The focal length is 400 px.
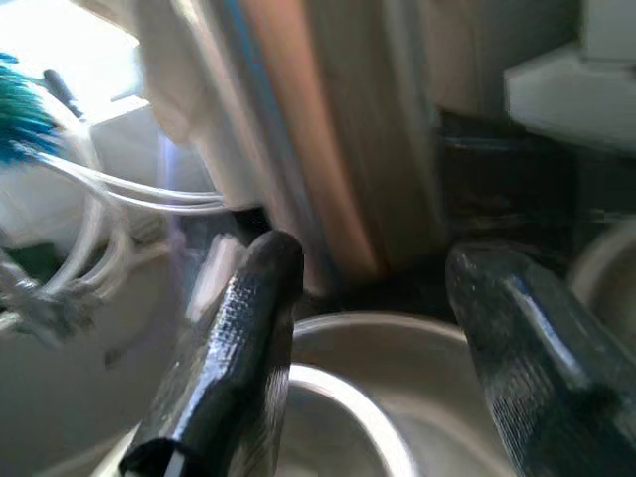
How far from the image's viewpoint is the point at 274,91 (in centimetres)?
19.0

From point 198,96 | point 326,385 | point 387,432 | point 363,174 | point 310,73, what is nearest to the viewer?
point 387,432

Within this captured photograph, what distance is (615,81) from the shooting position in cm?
34.0

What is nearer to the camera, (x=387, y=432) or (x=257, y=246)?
(x=257, y=246)

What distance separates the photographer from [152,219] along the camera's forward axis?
1.468 ft

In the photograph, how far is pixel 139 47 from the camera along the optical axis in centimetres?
26.1

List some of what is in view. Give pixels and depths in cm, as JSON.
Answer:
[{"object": "steel bowl", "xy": [397, 349], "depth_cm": 17.6}]

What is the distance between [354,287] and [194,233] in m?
0.204

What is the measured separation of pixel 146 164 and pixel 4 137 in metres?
0.153

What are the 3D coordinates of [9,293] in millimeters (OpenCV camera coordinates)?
(-221, 43, 286)

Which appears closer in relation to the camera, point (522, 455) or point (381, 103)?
point (522, 455)

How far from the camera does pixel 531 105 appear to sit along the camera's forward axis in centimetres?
42.3

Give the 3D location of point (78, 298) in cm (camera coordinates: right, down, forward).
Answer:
(-18.6, 5.1, 31.1)

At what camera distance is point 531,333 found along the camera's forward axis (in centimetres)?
6.2

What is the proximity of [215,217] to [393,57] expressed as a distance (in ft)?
0.863

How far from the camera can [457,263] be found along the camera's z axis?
88mm

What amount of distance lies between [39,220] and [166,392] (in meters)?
0.457

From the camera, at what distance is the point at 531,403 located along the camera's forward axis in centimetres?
6.2
